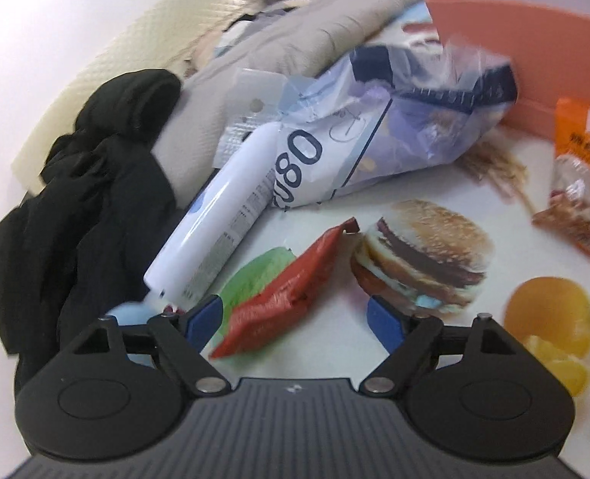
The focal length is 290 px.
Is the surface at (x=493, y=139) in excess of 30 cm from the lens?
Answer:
no
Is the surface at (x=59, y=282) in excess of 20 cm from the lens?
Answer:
yes
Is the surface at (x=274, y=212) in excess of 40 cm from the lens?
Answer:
no
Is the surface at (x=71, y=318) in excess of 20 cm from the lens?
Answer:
yes
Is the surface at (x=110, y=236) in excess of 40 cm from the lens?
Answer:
no
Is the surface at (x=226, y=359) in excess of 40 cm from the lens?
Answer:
no
